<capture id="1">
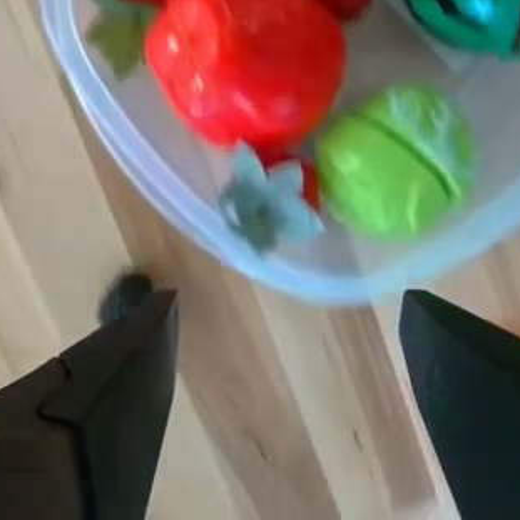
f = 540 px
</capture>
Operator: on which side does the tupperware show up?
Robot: Right.
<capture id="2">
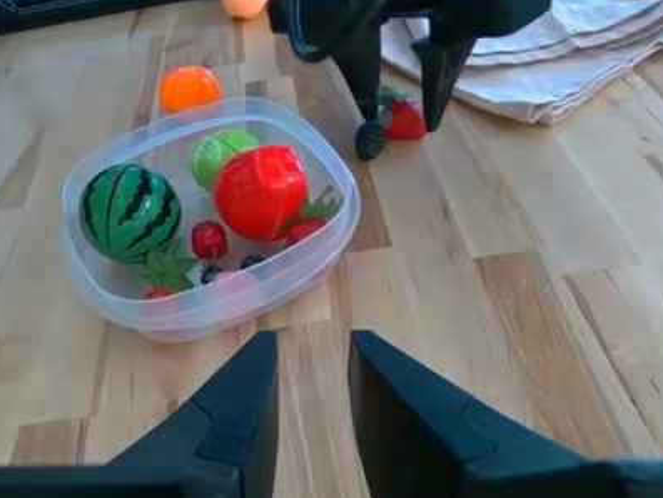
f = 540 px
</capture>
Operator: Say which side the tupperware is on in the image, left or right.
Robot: Left.
